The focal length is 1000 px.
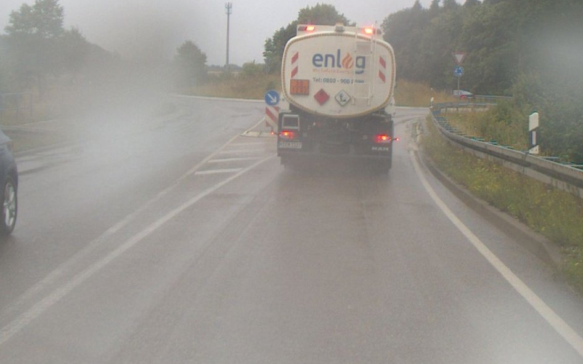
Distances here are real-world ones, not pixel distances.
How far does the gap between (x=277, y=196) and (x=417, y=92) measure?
3.54 m

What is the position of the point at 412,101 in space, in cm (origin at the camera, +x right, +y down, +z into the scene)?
(251, -159, 2042)

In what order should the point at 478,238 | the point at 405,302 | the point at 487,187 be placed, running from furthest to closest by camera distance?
the point at 487,187, the point at 478,238, the point at 405,302

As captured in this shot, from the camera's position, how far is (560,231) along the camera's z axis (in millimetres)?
10430

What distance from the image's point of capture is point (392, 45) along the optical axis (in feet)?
66.6

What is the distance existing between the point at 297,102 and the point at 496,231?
870 centimetres

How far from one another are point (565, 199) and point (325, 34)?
8714 millimetres

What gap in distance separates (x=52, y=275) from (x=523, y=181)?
8.19m

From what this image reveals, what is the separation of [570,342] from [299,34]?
14.5 metres

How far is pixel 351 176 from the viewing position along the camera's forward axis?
20618mm

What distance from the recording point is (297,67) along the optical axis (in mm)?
20611

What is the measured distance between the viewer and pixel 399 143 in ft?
67.2

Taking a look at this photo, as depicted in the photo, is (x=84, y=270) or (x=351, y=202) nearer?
(x=84, y=270)

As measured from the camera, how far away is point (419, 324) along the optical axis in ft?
23.0

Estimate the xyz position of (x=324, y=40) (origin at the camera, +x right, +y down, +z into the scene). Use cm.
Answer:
(68, -280, 2044)

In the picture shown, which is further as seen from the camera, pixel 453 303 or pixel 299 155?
pixel 299 155

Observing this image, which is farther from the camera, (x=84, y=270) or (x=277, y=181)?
(x=277, y=181)

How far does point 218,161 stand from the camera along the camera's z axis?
20566mm

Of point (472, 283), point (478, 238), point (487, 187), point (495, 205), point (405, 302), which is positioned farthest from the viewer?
point (487, 187)

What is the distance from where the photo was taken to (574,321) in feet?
24.0

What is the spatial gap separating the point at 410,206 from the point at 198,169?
4.41 m

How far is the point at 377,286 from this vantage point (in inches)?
802

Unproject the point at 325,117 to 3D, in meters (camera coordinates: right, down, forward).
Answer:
(0.69, -1.27, 20.47)
